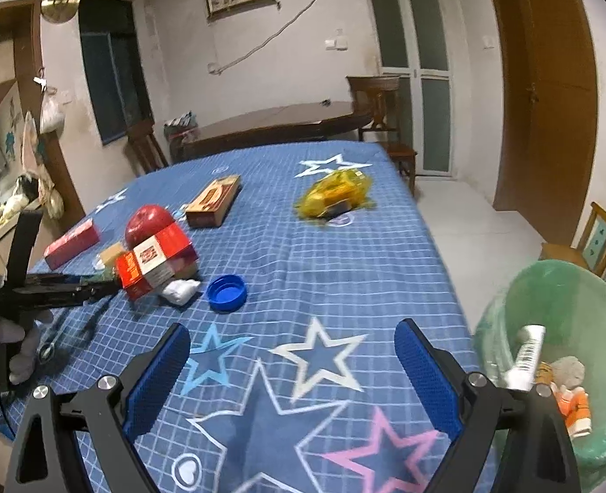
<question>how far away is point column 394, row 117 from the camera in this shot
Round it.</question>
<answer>The camera sees point column 394, row 117 at a depth of 73 inches.</answer>
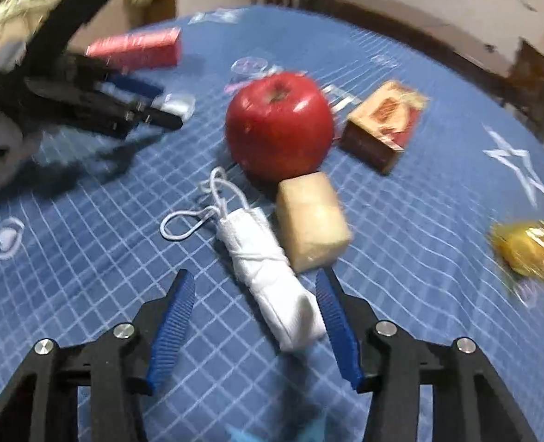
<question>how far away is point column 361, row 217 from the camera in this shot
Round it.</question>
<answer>The camera sees point column 361, row 217 at a depth of 7 inches.</answer>
